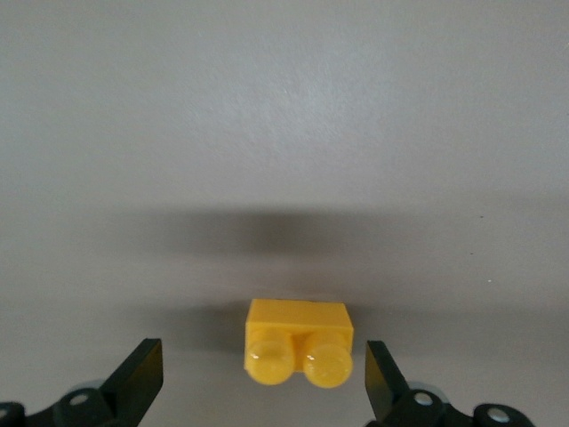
how far do the fingers have to go forward to get to the yellow block
I need it in m. No need to be exact.
About 0.04 m, forward only.
Does the yellow block lie on the left-hand or right-hand side of the gripper?
Right, that's it.
